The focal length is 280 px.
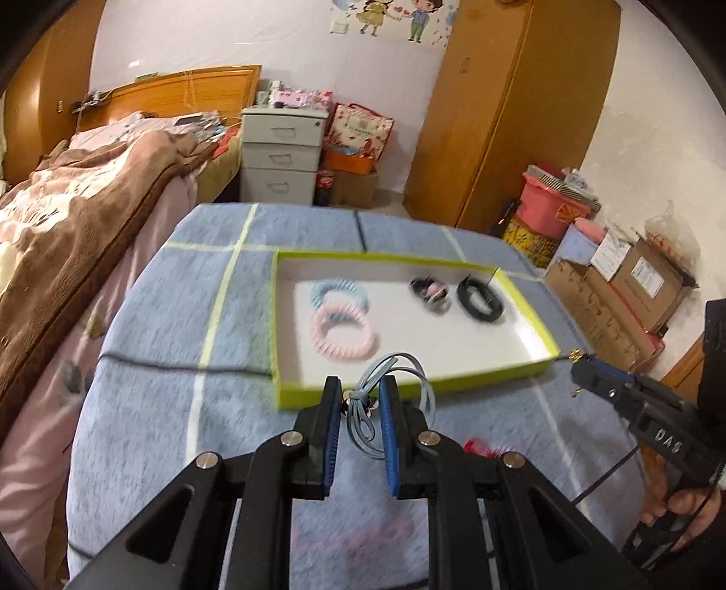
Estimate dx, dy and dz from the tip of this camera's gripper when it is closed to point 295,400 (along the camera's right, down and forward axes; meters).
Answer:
(-0.041, 0.022, 0.041)

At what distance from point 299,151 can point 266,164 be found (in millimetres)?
169

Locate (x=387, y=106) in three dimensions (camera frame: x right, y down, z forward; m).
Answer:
(0.177, -1.263, 1.367)

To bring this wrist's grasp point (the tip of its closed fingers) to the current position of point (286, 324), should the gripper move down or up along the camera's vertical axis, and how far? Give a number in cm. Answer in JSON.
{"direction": "up", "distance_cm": 2.5}

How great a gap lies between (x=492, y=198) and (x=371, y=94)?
1.00 metres

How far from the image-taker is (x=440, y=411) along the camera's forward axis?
20.5 cm

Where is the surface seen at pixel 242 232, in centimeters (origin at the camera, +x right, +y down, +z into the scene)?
(-14.8, -10.3, 32.5)

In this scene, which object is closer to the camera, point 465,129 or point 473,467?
point 473,467

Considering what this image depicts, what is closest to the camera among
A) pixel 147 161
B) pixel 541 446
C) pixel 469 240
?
pixel 541 446

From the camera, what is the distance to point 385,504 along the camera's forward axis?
5.79 inches

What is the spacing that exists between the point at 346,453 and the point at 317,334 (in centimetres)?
9.8

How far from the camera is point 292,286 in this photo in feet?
0.89

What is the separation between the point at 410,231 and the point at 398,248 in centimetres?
6.5

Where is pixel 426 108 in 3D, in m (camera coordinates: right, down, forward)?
(0.426, -1.292, 1.381)

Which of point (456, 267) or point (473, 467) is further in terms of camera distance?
point (456, 267)

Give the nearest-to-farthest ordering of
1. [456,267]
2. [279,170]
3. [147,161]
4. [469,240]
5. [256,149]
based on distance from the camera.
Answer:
[456,267]
[469,240]
[147,161]
[256,149]
[279,170]

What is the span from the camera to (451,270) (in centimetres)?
32.2

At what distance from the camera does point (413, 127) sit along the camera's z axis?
1.48 metres

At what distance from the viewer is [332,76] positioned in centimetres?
119.7

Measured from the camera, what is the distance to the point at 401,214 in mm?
1687

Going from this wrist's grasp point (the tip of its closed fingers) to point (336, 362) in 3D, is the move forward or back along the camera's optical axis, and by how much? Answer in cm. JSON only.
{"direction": "forward", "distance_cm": 8.8}

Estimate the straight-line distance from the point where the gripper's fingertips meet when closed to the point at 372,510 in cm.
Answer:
9.0

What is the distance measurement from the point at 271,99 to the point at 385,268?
1495 mm

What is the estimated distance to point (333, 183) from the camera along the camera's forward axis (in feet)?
4.86

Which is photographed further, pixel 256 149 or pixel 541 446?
pixel 256 149

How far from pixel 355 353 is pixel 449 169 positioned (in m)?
1.24

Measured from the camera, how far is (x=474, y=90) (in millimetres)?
864
